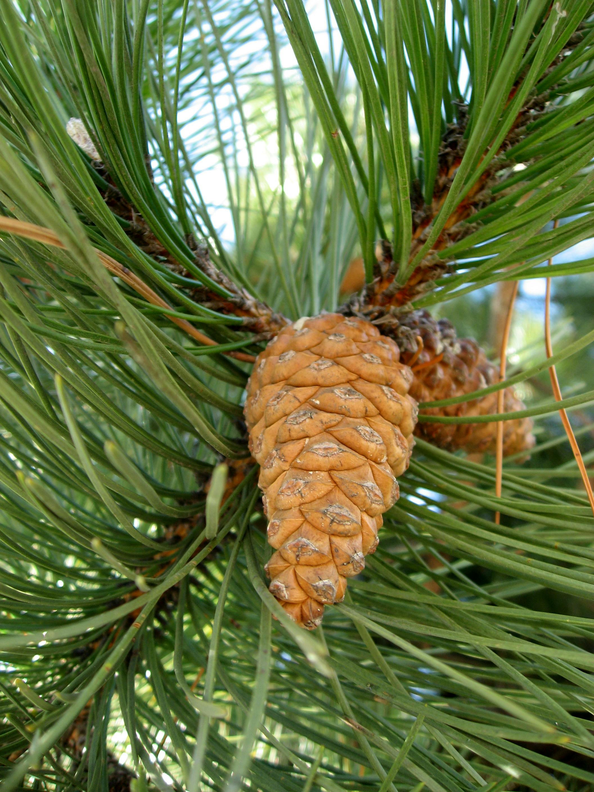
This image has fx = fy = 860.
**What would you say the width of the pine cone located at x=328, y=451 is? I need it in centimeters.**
3.9 centimeters

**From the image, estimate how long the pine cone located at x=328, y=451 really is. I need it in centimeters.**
7.6 centimeters

